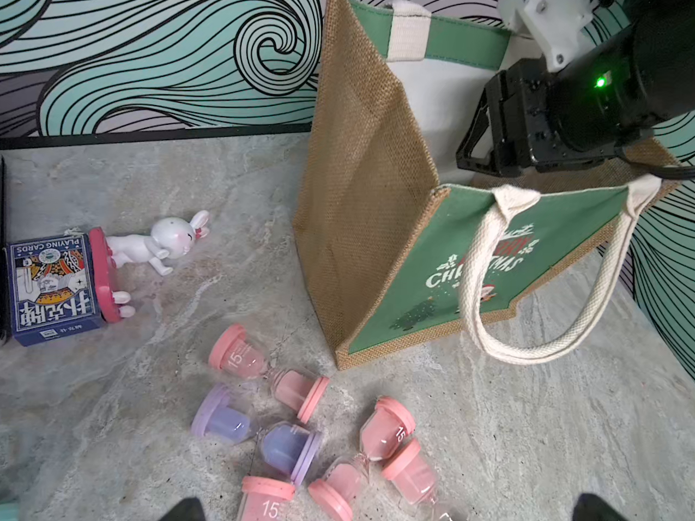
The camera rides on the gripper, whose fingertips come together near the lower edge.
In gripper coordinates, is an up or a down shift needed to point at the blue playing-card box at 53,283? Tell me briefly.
The gripper should go down.
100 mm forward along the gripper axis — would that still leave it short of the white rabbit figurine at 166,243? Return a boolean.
true
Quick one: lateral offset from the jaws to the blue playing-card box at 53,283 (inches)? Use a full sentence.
With respect to the gripper tips, the lateral displacement of the blue playing-card box at 53,283 is 11.5 in to the left.
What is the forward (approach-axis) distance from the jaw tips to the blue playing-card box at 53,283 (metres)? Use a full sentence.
Depth-wise, along the approach, the blue playing-card box at 53,283 lies in front of the fingers by 0.231 m.
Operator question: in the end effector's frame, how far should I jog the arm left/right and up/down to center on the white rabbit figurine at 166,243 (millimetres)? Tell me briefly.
Shift 215 mm to the left and 27 mm down.
